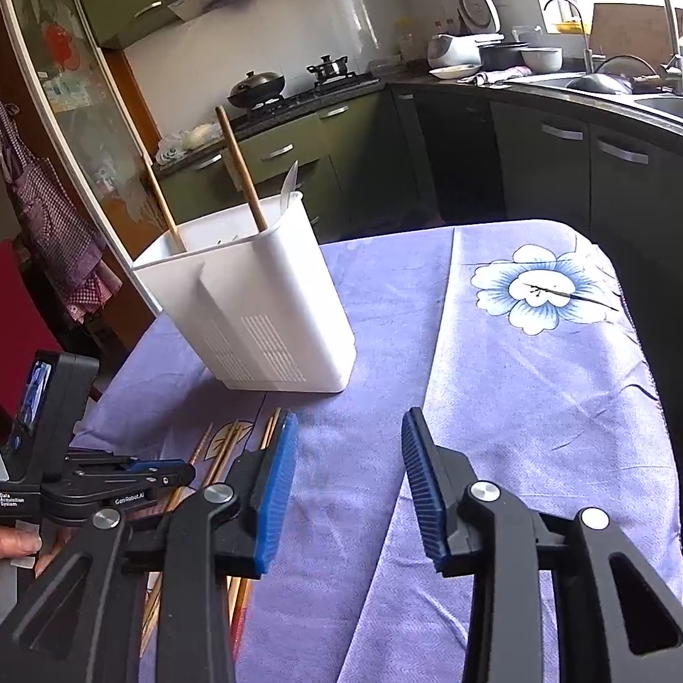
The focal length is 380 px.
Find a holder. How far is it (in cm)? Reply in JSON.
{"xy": [262, 308], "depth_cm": 25.5}
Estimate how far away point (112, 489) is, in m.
0.18
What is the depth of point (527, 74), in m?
0.88
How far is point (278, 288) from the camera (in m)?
0.24
